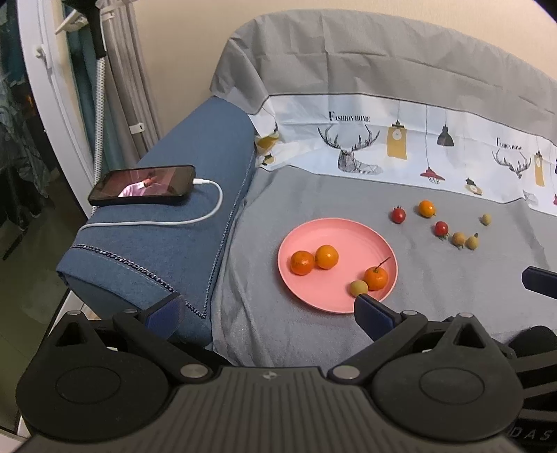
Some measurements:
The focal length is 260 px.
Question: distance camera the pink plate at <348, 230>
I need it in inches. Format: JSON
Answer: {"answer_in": 18.5}

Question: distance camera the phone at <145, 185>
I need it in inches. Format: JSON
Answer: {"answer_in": 13.0}

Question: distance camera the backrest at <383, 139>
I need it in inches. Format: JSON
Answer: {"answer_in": 26.8}

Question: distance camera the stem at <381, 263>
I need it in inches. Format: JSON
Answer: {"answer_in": 16.1}

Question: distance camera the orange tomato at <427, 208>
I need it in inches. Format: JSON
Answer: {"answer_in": 19.4}

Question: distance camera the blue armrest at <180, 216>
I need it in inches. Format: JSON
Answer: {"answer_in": 12.7}

